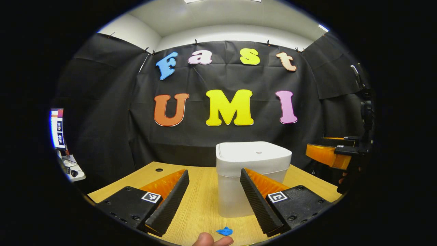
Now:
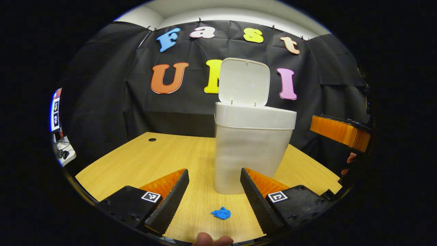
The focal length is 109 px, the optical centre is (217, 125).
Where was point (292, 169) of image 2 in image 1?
hidden
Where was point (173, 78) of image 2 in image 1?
[176, 110]
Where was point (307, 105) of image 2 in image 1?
[308, 124]
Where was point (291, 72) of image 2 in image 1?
[290, 93]
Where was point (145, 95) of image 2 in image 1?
[149, 126]
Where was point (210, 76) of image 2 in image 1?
[210, 108]
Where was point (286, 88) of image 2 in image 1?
[286, 112]
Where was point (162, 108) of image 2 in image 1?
[167, 140]
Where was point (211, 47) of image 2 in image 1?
[209, 75]
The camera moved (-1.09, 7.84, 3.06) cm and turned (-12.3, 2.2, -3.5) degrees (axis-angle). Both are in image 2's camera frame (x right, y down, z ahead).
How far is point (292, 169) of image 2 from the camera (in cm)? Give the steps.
Same point in image 1: hidden, so can't triangulate
Estimated depth ≈ 34.9 cm
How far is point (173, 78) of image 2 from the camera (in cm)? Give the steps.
Same point in image 1: (176, 110)
Lens distortion: too large to triangulate
Estimated depth ≈ 66.9 cm
